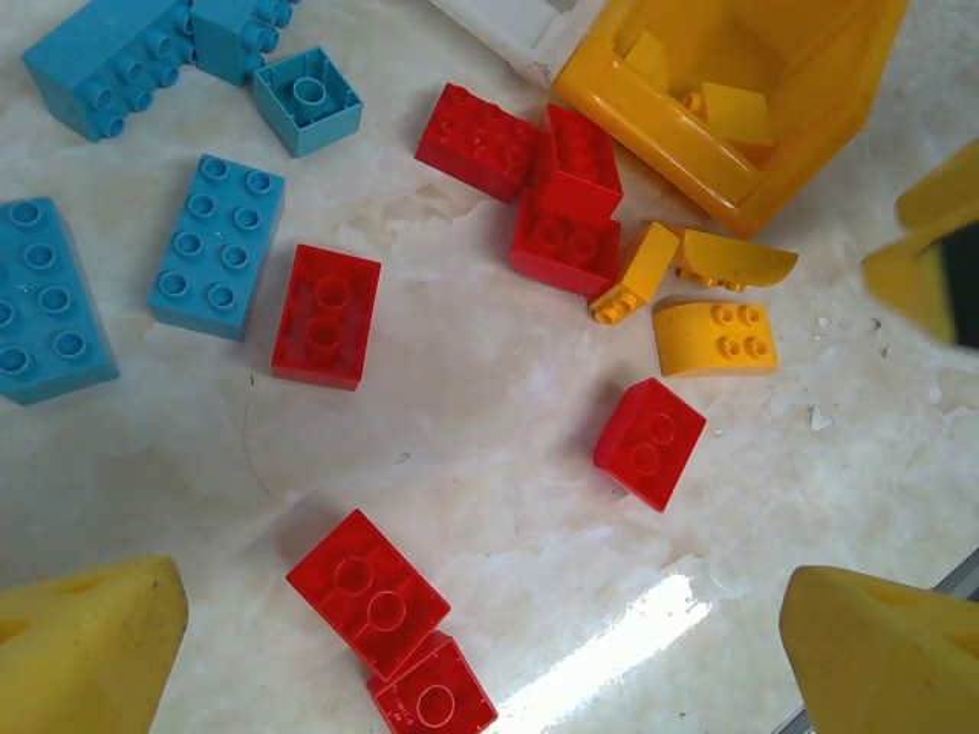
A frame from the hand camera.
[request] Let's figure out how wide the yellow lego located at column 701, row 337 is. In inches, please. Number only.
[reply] 1.3
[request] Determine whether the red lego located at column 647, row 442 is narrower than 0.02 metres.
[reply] No.
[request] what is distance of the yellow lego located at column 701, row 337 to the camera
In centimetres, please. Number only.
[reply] 27.7
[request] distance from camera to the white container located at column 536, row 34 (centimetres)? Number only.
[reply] 26.9
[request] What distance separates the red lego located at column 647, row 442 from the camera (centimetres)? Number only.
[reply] 24.9
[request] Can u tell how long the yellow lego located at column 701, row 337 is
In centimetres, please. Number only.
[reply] 5.6
